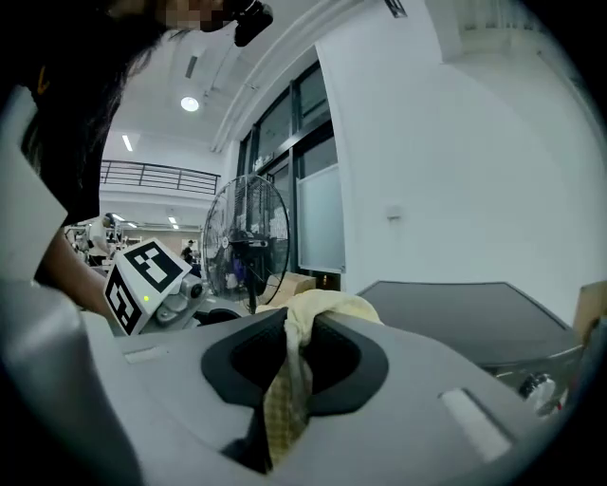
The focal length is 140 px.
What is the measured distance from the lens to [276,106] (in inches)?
98.31

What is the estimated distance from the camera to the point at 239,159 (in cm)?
366.2

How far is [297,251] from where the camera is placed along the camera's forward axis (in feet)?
6.214

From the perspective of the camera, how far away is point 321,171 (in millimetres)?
1625

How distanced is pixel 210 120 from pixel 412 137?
5.133m

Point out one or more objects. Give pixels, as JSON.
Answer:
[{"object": "cloth", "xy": [327, 306]}]

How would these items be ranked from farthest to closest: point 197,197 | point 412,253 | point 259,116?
point 197,197
point 259,116
point 412,253

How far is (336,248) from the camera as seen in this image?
148.5cm

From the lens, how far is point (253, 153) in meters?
3.064

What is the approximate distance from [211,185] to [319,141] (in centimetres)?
395.5

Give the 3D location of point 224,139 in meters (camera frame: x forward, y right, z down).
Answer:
(3.536, -2.376, -3.037)

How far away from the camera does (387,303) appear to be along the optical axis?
372 millimetres

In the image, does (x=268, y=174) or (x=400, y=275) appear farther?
(x=268, y=174)

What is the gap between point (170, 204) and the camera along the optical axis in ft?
10.343

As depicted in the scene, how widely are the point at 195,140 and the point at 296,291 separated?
5.471m

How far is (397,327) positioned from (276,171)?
99.57 inches

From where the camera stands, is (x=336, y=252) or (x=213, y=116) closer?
(x=336, y=252)

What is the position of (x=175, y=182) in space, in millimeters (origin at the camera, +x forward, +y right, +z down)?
(3266, -3746, -1652)
